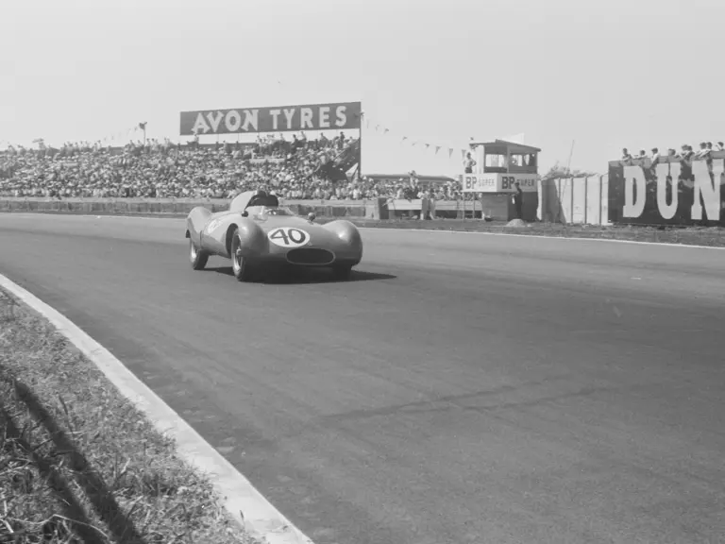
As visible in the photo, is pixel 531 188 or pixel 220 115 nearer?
pixel 531 188

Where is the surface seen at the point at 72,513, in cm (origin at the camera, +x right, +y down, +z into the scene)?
(-96, 80, 295)

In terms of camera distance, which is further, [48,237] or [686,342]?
[48,237]

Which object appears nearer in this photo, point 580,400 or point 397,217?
point 580,400

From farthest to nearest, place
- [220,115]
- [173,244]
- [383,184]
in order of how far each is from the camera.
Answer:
[220,115] → [383,184] → [173,244]

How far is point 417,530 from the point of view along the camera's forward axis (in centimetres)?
303

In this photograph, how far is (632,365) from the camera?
18.7 feet

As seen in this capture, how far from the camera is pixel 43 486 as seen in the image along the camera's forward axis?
317 cm

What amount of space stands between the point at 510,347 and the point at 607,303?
272 cm

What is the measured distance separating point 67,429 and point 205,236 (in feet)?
28.4

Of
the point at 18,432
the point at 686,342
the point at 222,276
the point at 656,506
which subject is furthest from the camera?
the point at 222,276

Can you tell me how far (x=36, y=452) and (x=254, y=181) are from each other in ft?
156

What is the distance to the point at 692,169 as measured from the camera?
19.3m

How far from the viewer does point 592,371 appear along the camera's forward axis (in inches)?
219

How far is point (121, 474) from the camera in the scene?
332 centimetres

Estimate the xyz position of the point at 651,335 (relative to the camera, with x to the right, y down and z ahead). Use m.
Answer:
(2.24, 0.49, 6.88)

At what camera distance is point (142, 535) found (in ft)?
9.27

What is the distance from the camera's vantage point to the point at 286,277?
39.3 ft

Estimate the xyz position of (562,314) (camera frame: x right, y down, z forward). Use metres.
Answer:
(1.83, 0.39, 8.16)

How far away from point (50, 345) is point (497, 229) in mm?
16801

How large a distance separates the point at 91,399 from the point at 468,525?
2468 millimetres

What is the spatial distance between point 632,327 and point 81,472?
5.15 meters

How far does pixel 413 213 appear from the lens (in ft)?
97.0
